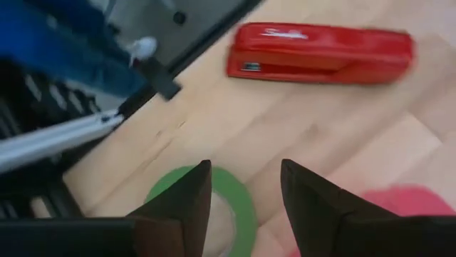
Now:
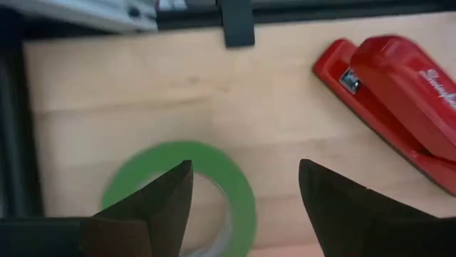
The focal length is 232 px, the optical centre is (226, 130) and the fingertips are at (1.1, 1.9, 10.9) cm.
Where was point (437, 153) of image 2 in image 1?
[334, 67]
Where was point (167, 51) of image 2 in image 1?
[136, 127]
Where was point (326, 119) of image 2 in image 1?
[258, 97]
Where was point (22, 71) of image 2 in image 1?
[68, 193]
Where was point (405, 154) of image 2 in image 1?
[325, 81]
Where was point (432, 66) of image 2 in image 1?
[268, 26]
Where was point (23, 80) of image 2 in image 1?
[71, 200]
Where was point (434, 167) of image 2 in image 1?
[346, 76]
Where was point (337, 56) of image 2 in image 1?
[234, 57]
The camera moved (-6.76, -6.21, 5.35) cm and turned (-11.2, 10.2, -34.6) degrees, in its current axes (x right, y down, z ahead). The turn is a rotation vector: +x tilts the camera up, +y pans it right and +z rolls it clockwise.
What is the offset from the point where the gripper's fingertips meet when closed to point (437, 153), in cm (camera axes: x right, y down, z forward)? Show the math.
Same point in image 1: (334, 67)
Lens distortion: small
Corrected for the turn = (334, 67) rotated by (11.2, -10.2, 34.6) degrees = (321, 85)
Parallax in x = 321 - 437 = -116 px
Pixels from centre = 321 - 226 = 95 px
Depth = (focal length * move right - pixels from centre * move ahead) / parallax = (232 * (-6.76) - 95 * 5.35) / (-116) = (-1568.32 - 508.25) / (-116) = -2076.57 / (-116) = 17.9 cm
Right of the camera ≈ 16.5 cm
Down from the camera ≈ 1.8 cm
Offset = (right, down, depth) - fingertips = (16.5, 1.8, 17.9) - (1.1, 1.9, 10.9) = (15.4, -0.1, 7.0) cm
Between the fingers? no
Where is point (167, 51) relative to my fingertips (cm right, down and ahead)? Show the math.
Same point in image 1: (136, 127)
Lens distortion: small
Corrected for the turn = (136, 127) rotated by (11.2, -10.2, 34.6) degrees = (116, 10)
Parallax in x = 116 - 167 = -51 px
Pixels from centre = 116 - 226 = -110 px
Depth = (focal length * move right - pixels from centre * move ahead) / parallax = (232 * (-6.76) - (-110) * 5.35) / (-51) = (-1568.32 - (-588.5)) / (-51) = -979.82 / (-51) = 19.2 cm
Right of the camera = (x - centre x) * depth / focal length = (167 - 226) * 19.2 / 232 = -4.9 cm
Down from the camera = (y - centre y) * depth / focal length = (51 - 130) * 19.2 / 232 = -6.5 cm
Offset = (right, down, depth) - fingertips = (-4.9, -6.5, 19.2) - (1.1, 1.9, 10.9) = (-6.0, -8.4, 8.3) cm
Between the fingers? no
